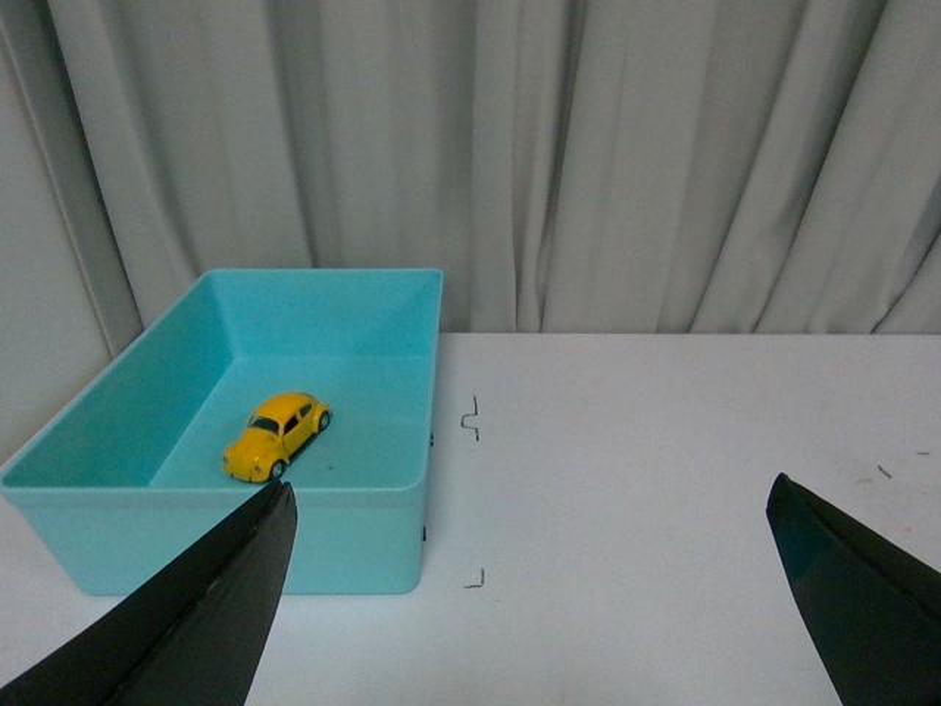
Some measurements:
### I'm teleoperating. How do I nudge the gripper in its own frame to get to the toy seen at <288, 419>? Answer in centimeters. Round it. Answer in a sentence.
In the end effector's frame, the offset from the fingertips to the toy seen at <288, 419> is 15 cm left, 20 cm down and 30 cm forward.

